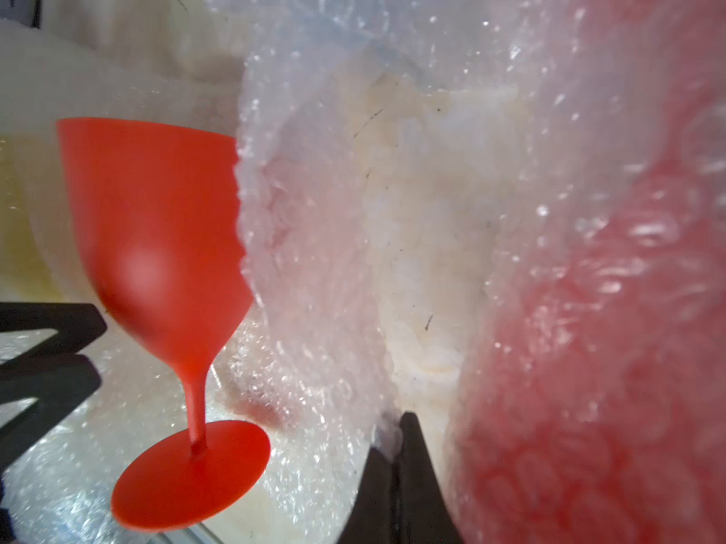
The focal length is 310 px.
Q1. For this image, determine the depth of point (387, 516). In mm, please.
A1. Close to 61mm.

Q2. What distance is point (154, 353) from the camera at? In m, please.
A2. It's about 0.164m away.

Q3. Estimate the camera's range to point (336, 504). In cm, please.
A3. It's 18.3cm away.

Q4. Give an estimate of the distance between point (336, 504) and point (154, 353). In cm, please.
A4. Close to 12.6cm.

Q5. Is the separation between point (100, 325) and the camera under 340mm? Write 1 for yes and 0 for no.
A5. 1

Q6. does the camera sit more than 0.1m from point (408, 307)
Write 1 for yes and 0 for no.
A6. 1

